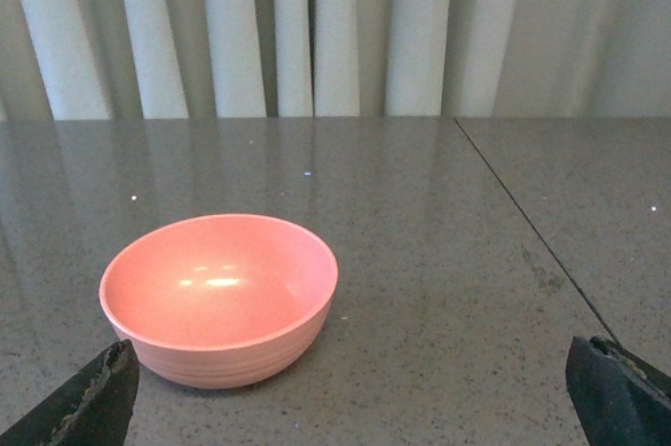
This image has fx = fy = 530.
The bowl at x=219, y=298 closer than 11 centimeters to the fingertips? Reply YES or NO. -> NO
